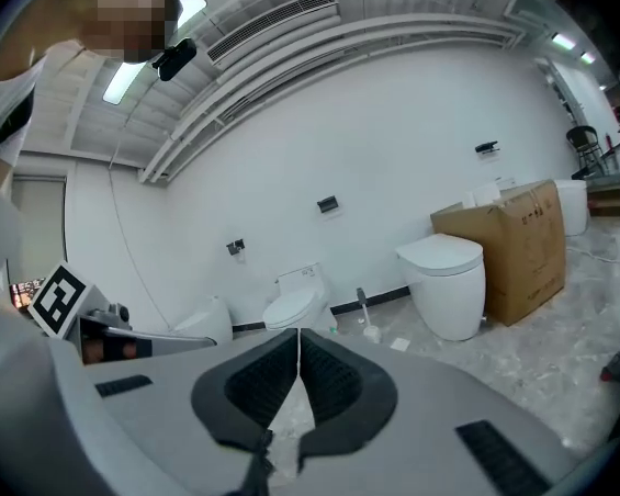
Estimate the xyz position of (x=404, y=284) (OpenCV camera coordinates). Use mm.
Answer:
(898, 349, 1462)

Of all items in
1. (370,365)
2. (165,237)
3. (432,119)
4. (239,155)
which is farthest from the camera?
(165,237)

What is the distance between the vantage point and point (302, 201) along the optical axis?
1.596 metres

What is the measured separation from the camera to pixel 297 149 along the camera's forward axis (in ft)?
5.056

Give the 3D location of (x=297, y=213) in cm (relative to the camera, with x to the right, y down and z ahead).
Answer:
(-11.8, -34.4, 162.2)

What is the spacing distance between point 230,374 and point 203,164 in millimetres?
2572

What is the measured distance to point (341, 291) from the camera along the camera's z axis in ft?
5.309

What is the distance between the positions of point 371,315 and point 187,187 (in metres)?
2.801

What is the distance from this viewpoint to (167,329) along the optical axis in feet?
5.017

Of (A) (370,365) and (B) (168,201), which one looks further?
(B) (168,201)

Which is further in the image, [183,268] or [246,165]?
[183,268]

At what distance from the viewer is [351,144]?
55.80 inches

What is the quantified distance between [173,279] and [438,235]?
300.7 centimetres

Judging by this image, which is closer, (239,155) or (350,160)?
(350,160)

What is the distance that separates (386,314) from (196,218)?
8.088 feet

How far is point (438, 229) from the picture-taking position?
3.867 ft

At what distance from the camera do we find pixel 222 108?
134.5 centimetres

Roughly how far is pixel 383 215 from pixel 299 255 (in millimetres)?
892

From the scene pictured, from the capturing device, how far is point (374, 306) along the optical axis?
1508mm

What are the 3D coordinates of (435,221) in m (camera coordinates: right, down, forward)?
(1.042, -0.219, 1.207)

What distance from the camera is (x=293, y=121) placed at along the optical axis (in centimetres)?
151.4

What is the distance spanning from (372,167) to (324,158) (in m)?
0.464

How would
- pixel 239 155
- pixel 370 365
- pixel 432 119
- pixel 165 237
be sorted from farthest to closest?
pixel 165 237, pixel 239 155, pixel 432 119, pixel 370 365
